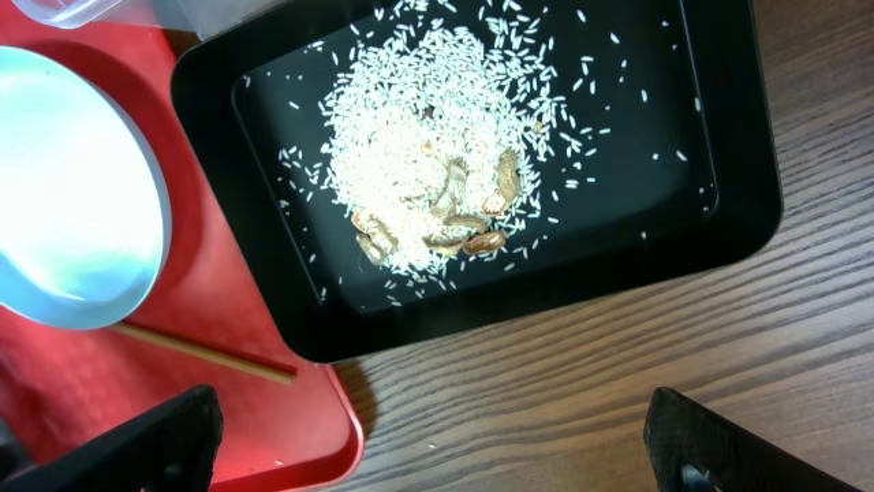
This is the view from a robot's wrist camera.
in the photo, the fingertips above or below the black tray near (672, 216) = below
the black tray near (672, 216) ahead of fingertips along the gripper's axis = 6.3 inches
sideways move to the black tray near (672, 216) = 5.2 inches to the right
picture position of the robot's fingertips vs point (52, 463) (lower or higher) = higher
